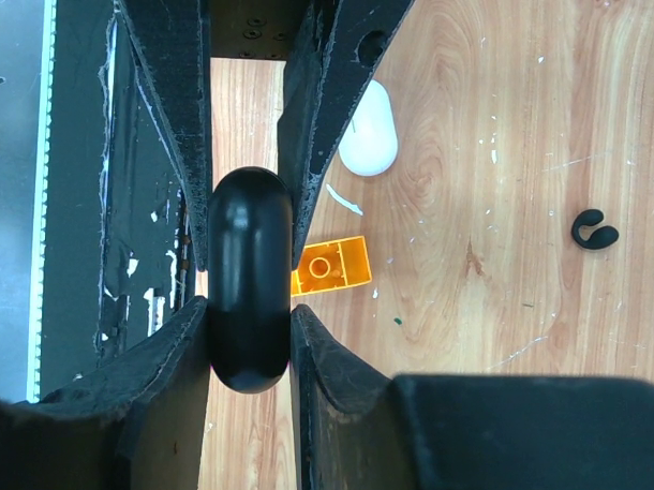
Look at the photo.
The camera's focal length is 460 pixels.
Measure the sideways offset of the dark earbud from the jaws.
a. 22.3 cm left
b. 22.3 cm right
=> b.
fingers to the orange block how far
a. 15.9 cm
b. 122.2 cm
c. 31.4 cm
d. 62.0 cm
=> a.
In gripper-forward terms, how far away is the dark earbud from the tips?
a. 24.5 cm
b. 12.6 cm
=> b.
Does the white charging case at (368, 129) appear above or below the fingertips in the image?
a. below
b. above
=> b.
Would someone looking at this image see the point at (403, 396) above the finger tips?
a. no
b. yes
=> a.
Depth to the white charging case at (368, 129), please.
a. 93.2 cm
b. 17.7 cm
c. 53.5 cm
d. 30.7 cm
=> d.
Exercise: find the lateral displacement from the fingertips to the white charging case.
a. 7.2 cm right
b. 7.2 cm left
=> a.
